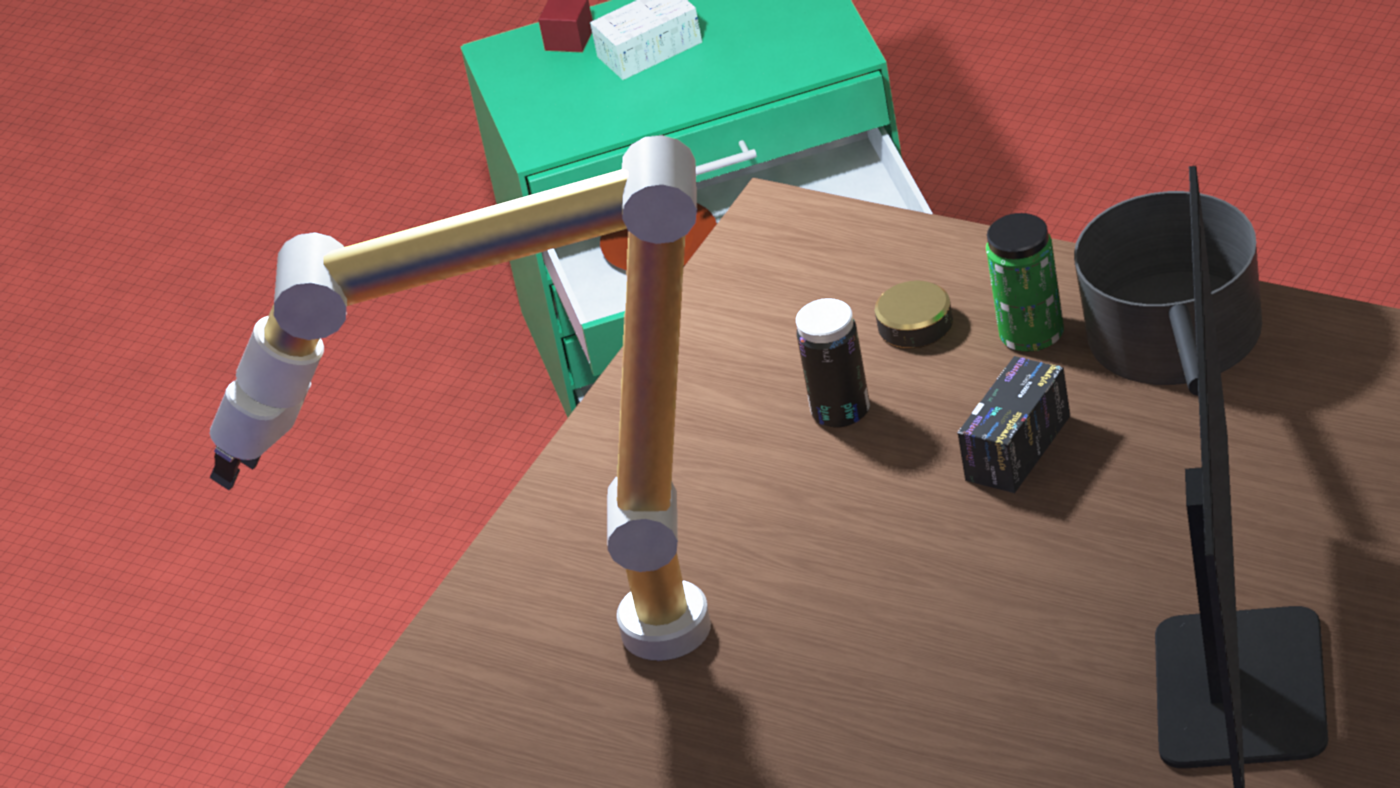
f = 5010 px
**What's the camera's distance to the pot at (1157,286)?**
5.61 m

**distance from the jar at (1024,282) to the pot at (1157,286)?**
0.20 m

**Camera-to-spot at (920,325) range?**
5.58 m

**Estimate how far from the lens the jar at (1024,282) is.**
5.49 m

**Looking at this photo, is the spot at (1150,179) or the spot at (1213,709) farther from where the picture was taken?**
The spot at (1150,179)

